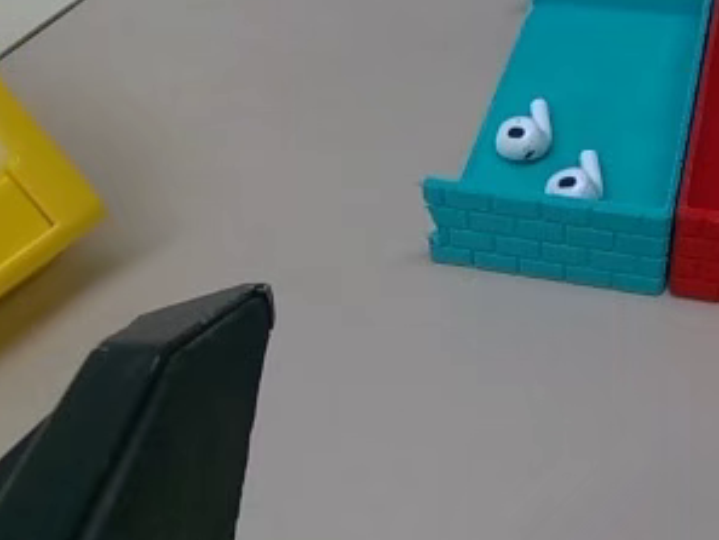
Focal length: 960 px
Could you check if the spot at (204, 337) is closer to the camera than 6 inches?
Yes.
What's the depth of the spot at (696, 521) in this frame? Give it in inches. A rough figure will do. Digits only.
9
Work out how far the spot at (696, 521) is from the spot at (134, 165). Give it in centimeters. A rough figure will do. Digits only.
22
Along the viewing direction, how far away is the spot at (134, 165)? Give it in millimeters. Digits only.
336
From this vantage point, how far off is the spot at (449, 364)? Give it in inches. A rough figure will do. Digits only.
10
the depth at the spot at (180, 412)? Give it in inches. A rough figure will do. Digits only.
3
